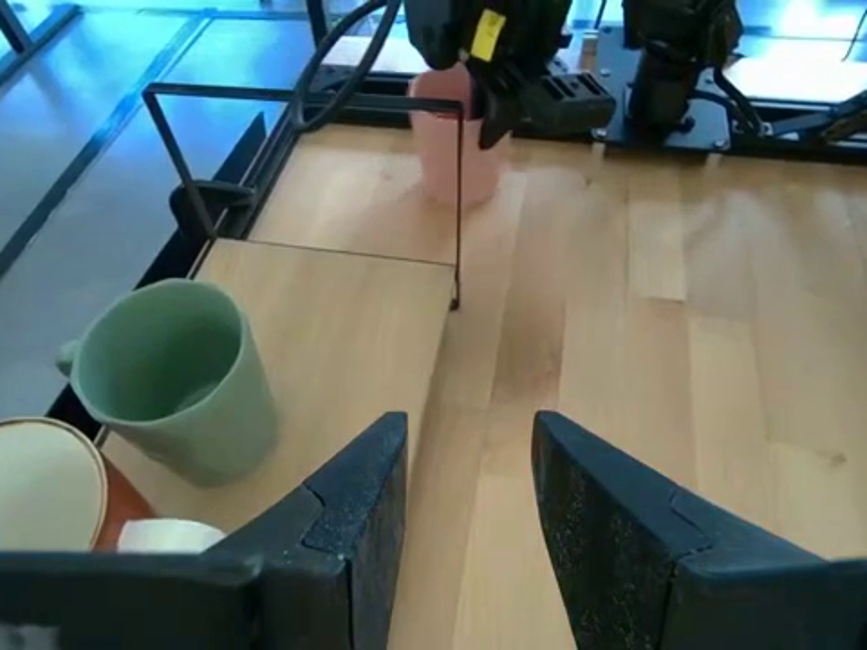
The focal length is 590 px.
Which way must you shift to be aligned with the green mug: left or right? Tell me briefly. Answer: Looks like left.
